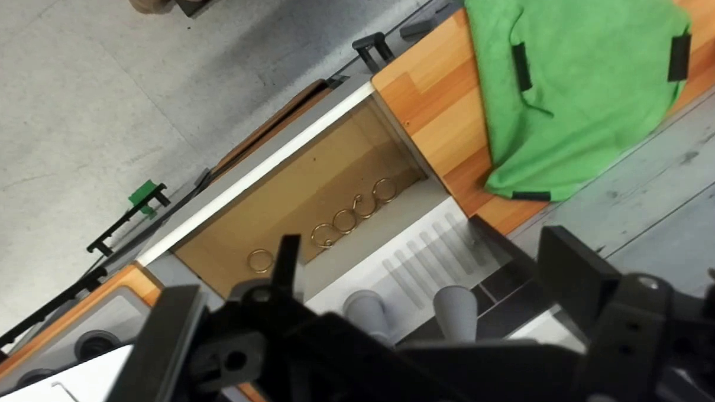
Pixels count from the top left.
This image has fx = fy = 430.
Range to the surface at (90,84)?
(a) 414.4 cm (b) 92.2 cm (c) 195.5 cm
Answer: b
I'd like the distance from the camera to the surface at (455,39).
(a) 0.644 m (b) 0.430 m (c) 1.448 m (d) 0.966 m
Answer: b
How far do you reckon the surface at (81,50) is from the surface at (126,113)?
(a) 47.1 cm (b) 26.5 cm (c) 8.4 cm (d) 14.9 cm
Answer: d
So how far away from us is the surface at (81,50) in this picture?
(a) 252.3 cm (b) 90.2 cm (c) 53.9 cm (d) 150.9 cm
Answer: b
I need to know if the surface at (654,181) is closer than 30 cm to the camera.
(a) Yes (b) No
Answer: b
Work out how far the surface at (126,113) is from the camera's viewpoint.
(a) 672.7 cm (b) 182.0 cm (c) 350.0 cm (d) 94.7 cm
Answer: d
